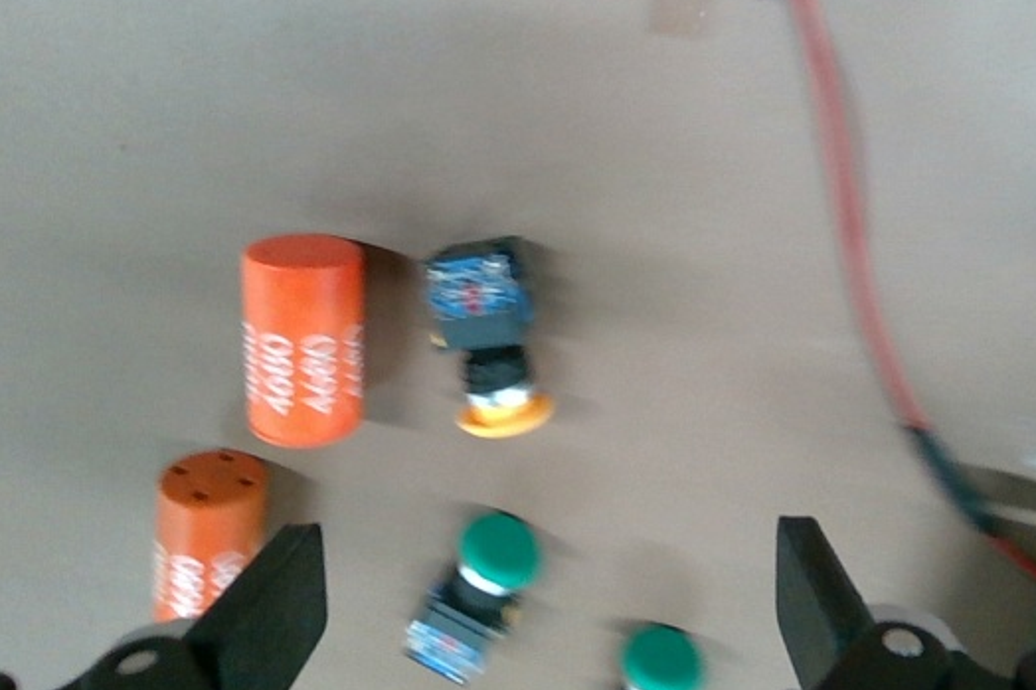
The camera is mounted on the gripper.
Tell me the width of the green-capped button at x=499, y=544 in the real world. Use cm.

3.8 cm

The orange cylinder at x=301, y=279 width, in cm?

4.6 cm

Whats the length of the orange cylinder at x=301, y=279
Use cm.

8.9 cm

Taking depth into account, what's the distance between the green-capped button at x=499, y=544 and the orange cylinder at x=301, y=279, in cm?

15.1 cm

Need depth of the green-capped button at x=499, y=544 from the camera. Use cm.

35.1 cm

